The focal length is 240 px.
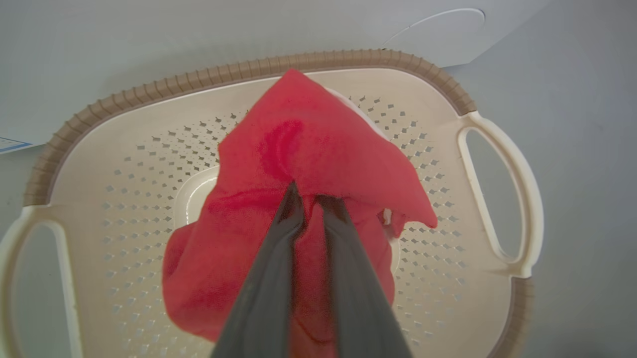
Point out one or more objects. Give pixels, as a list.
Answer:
- basket (149, 89)
- red garment (308, 148)

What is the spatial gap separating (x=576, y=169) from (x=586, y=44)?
233mm

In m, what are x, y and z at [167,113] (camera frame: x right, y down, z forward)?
(-0.114, -0.044, 0.185)

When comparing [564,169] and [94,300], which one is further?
[564,169]

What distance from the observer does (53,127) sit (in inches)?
9.50

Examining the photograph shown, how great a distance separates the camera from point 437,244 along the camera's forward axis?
9.76 inches

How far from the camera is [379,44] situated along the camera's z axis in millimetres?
223

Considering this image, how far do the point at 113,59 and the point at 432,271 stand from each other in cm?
33.6

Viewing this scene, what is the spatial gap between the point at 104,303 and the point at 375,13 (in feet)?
0.929

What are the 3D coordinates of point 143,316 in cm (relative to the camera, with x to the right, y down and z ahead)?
(-13.4, 11.2, 18.1)

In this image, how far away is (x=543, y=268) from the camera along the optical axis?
1.062 ft

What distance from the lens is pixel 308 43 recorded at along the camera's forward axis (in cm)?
20.1

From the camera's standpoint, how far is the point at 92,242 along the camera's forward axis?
0.531 ft

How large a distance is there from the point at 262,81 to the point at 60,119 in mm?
221

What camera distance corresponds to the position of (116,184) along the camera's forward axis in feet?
0.602

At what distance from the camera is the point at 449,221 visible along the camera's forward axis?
0.230 meters

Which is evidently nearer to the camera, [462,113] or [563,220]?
[462,113]

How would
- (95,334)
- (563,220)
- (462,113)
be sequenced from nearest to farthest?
(95,334) → (462,113) → (563,220)
